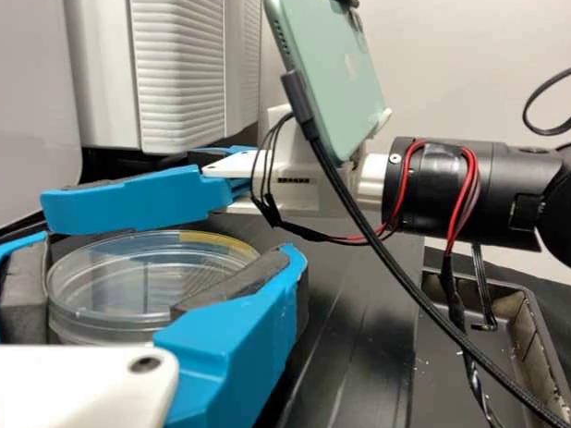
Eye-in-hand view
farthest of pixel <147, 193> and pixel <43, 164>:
pixel <43, 164>
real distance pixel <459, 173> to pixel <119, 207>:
7.3 in
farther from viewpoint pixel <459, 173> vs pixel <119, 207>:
pixel <119, 207>
